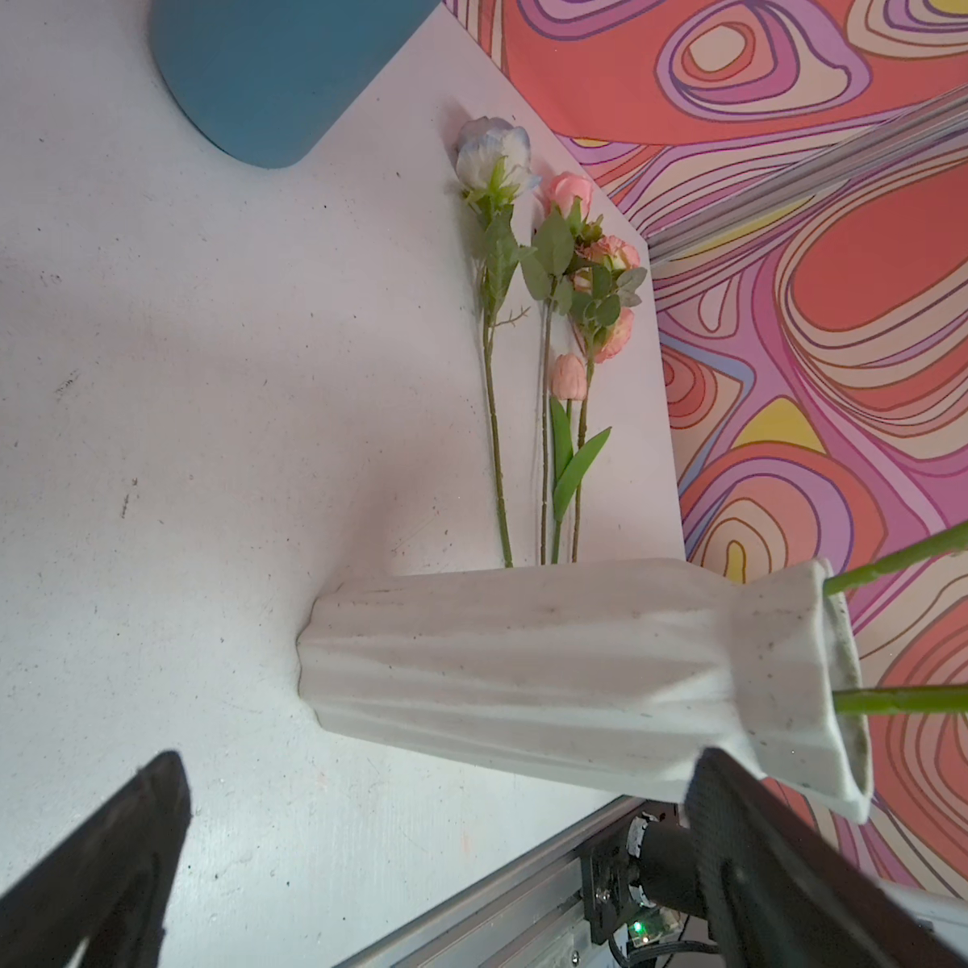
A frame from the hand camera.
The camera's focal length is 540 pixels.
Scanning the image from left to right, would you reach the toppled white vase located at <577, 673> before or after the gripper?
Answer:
after
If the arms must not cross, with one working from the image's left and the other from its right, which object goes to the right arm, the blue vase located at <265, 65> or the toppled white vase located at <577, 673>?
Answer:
the toppled white vase
